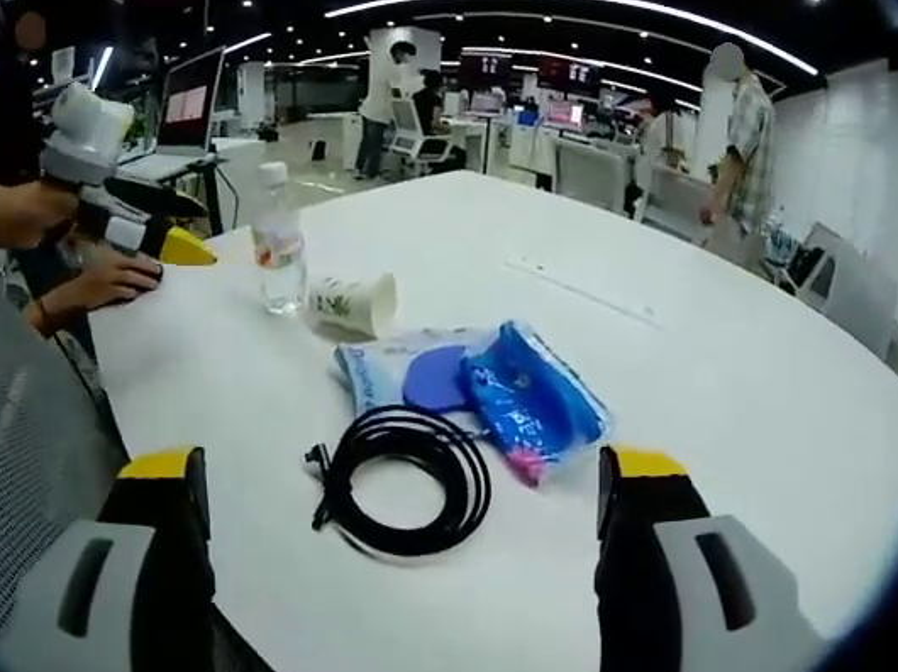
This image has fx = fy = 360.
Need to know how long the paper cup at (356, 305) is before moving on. 9.7 cm.
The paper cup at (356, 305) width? 4.9 cm.
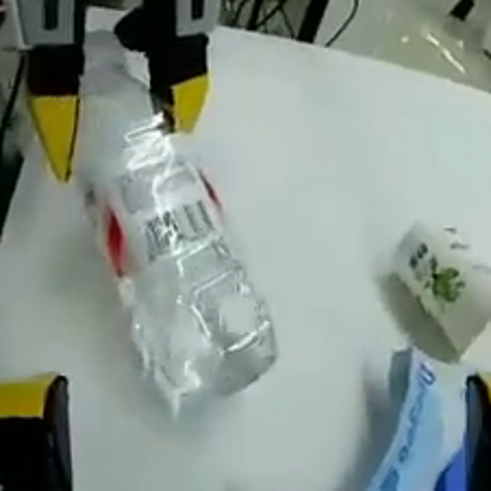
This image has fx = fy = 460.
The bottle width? 5.3 cm.
